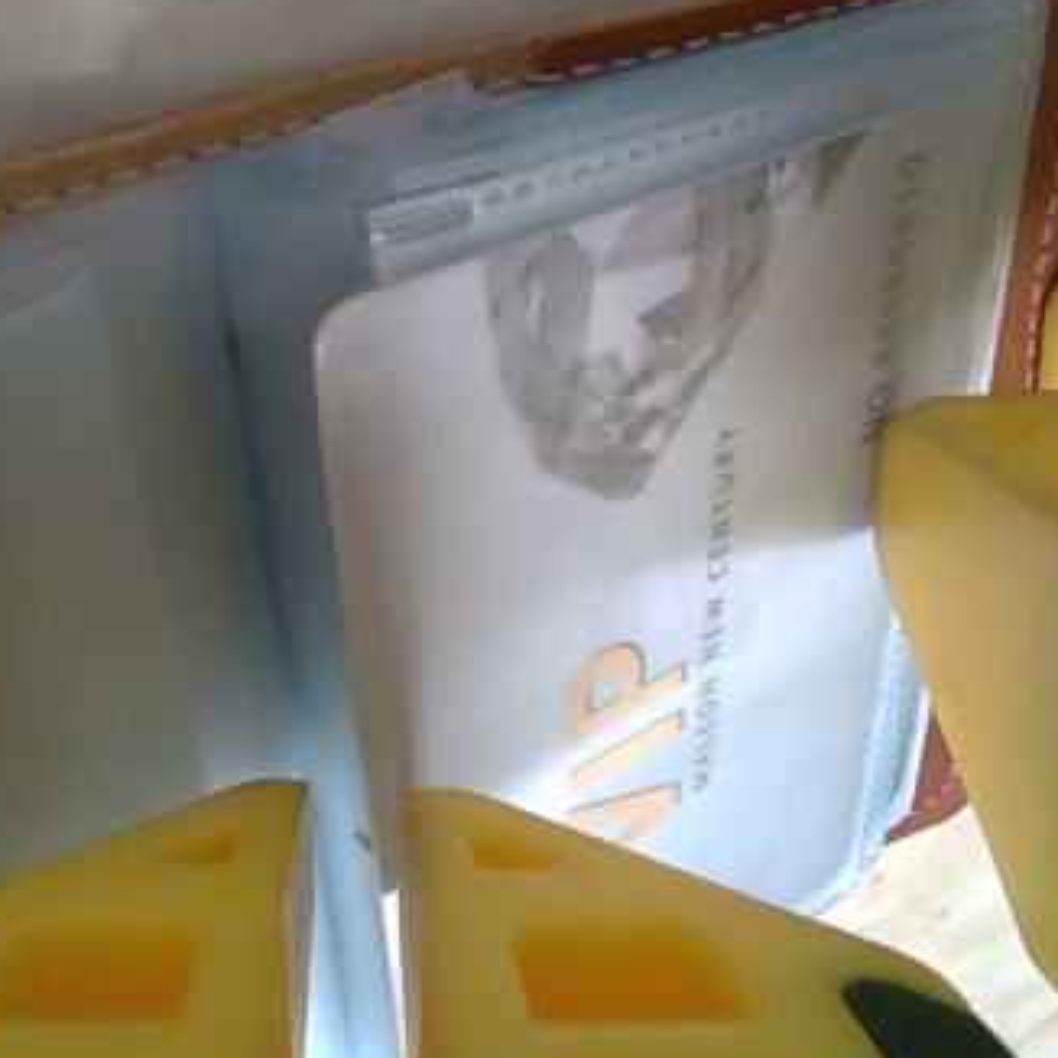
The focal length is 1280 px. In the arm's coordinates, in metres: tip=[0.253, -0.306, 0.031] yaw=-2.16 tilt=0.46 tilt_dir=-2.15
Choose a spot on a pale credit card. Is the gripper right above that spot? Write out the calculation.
Pale credit card: at (631, 533)
Where the gripper would land: (345, 825)
Offset right in the image ≈ 0.022 m
Offset up in the image ≈ 0.022 m
Image right, in the arm's axes = (cos(yaw), sin(yaw)) = (cos(-2.16), sin(-2.16)) = (-0.556, -0.831)
Image up, in the arm's axes = (-sin(yaw), cos(yaw)) = (0.831, -0.556)
Move = offset right × image right + offset up × image up = 0.022 × (-0.556, -0.831) + 0.022 × (0.831, -0.556) = (0.006, -0.031) m
Target = tip + move = (0.253, -0.306) + (0.006, -0.031) = (0.259, -0.337) m
Length of the move = √(0.006² + (-0.031)²) = 0.032 m
Lined up (within 0.02 m)? 0.032 ≥ 0.02, so no
